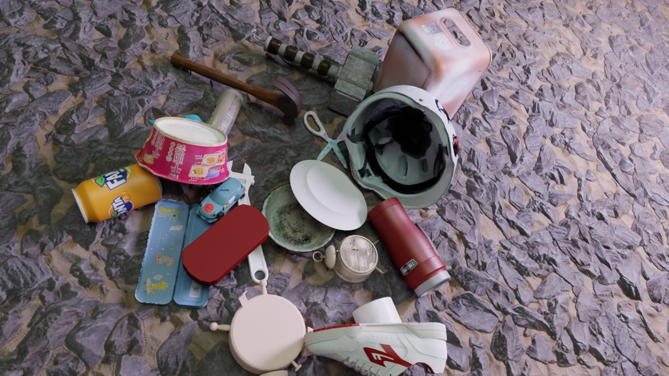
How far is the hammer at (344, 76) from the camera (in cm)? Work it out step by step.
Edges: (253, 38), (379, 59)
Real span parallel to the image plane ≈ 31.3 cm
Span in the image = √((379 − 253)² + (59 − 38)²) = 128 px
Focal length ≈ 480 px
Distance from the camera = focal length × real span ÷ span in the image = 480 × 31.3 ÷ 128 = 117.4 cm
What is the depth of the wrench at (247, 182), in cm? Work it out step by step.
Edges: (232, 161), (257, 284)
Real span parallel to the image plane ≈ 25.2 cm
Span in the image = √((257 − 232)² + (284 − 161)²) = 126 px
Distance from the camera = focal length × real span ÷ span in the image = 480 × 25.2 ÷ 126 = 96.0 cm
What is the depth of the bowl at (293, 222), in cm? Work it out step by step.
Edges: (269, 192), (324, 246)
Real span parallel to the image plane ≈ 15.8 cm
Span in the image = √((324 − 269)² + (246 − 192)²) = 77 px
Distance from the camera = focal length × real span ÷ span in the image = 480 × 15.8 ÷ 77 = 98.5 cm
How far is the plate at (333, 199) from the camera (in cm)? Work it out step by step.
Edges: (296, 163), (359, 227)
Real span parallel to the image plane ≈ 18.9 cm
Span in the image = √((359 − 296)² + (227 − 163)²) = 90 px
Distance from the camera = focal length × real span ÷ span in the image = 480 × 18.9 ÷ 90 = 100.8 cm
